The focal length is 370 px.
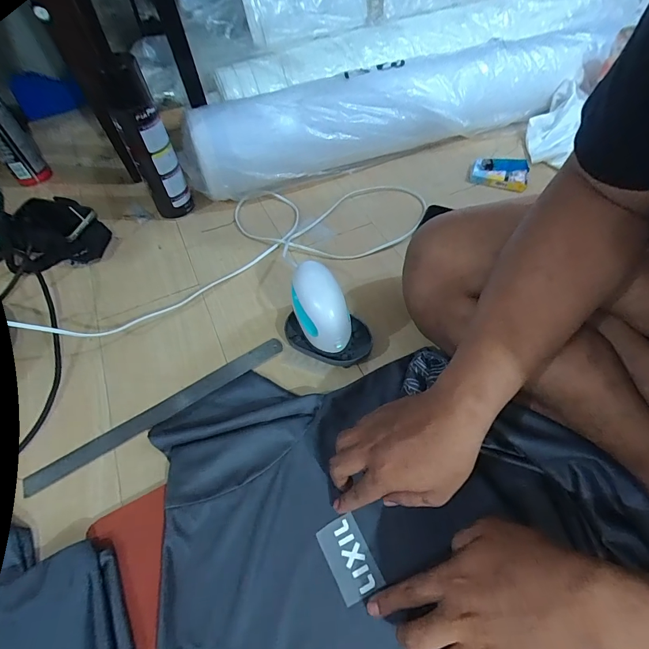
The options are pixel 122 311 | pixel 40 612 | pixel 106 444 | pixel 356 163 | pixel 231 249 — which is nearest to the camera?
pixel 40 612

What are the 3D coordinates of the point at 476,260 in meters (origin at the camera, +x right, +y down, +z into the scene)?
(0.156, -0.066, 0.381)

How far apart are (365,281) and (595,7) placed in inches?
33.85

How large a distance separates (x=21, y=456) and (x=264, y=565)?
31.3 centimetres

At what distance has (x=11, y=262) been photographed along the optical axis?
0.584 m

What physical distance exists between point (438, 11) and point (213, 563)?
1009mm

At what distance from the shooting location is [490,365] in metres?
0.308

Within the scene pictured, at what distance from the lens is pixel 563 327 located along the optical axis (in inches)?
12.33

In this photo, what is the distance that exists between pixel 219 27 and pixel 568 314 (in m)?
0.779

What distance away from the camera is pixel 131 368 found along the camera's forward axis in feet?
1.624

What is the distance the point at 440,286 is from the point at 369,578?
0.290 m

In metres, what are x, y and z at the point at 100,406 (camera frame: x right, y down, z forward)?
(-0.279, 0.101, 0.461)

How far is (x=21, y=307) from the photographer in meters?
0.561

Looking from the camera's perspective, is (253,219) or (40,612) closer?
(40,612)

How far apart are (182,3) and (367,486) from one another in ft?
2.934

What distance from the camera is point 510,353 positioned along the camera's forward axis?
309 mm

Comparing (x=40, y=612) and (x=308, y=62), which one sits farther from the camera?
(x=308, y=62)

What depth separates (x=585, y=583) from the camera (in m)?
0.238

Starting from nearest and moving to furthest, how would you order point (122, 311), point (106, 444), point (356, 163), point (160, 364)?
point (106, 444) → point (160, 364) → point (122, 311) → point (356, 163)

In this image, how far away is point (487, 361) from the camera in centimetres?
31.1

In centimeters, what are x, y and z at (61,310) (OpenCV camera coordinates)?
(-39.3, -2.1, 55.6)

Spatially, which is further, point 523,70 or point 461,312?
point 523,70

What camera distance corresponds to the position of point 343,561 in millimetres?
350
